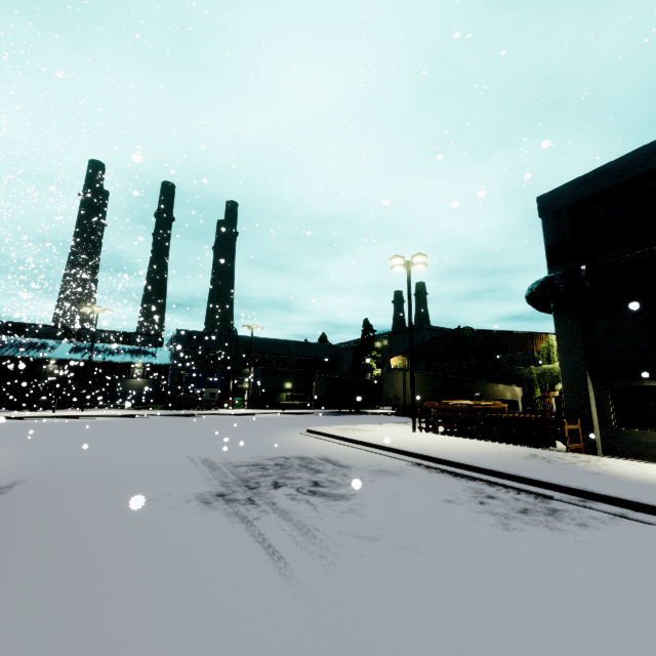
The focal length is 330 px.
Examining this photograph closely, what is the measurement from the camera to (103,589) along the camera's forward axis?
3.71 meters

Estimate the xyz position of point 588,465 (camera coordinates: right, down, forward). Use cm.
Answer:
(770, 407, 968)

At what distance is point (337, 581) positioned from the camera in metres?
3.95

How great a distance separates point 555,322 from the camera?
542 inches

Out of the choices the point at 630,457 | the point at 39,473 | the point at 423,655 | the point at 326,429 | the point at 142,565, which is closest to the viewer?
the point at 423,655

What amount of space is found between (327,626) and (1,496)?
7.90 m

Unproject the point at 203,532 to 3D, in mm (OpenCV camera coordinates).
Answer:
(-2013, 3305, 5301)

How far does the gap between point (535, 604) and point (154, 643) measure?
3879 mm

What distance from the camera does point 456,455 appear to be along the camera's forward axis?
435 inches

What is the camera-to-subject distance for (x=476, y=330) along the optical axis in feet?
121

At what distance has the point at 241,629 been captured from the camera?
312 cm

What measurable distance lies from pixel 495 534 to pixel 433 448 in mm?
7317

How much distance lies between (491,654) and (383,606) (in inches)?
41.7

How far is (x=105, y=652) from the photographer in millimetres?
2836

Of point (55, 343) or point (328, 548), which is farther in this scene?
point (55, 343)

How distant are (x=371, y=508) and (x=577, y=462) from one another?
7751 millimetres

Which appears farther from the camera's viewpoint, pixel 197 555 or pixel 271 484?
pixel 271 484

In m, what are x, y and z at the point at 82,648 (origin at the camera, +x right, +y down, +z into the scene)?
(-2.15, 2.81, 2.87)

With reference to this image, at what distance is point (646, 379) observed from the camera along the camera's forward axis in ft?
36.9

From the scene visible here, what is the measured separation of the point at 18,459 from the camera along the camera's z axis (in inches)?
419

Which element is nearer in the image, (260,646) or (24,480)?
(260,646)

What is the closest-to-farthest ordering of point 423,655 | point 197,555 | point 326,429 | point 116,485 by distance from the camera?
point 423,655 → point 197,555 → point 116,485 → point 326,429

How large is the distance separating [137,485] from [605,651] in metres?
8.67
